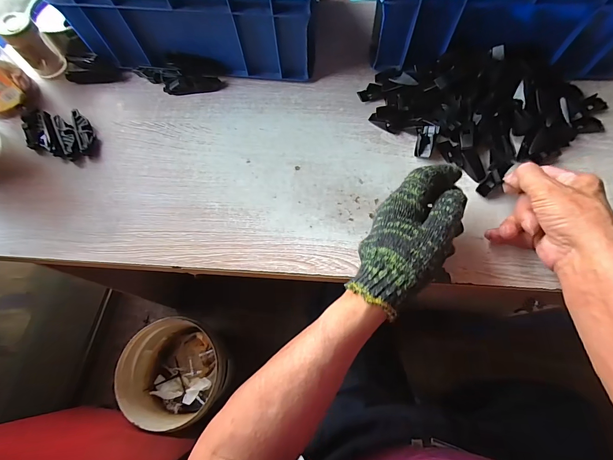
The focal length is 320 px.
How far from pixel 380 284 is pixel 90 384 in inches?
43.58

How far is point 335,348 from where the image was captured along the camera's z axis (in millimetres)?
294

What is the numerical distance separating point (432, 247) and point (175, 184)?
31.5 cm

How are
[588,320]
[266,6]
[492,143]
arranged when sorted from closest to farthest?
[588,320], [266,6], [492,143]

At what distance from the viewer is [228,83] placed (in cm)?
46.6

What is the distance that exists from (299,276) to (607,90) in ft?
1.594

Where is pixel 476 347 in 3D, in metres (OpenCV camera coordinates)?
(0.513, 0.355, 0.986)

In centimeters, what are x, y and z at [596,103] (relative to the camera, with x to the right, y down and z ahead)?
(38.2, -16.8, 42.6)

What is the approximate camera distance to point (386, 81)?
17.55 inches

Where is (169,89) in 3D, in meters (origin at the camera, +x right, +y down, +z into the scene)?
(-0.201, -0.206, 0.462)

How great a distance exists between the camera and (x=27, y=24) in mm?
435

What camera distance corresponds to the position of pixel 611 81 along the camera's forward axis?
17.41 inches

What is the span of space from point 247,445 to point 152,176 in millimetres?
327

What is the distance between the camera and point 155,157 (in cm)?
42.6

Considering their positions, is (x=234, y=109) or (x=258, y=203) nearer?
(x=258, y=203)

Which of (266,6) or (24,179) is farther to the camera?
(24,179)

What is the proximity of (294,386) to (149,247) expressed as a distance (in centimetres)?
23.0

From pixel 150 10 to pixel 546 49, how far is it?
1.615ft

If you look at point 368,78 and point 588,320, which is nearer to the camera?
point 588,320

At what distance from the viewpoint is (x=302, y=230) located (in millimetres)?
384

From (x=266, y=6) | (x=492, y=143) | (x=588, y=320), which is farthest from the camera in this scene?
(x=492, y=143)

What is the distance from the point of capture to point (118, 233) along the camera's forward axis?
386 mm

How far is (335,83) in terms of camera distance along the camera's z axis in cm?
46.1
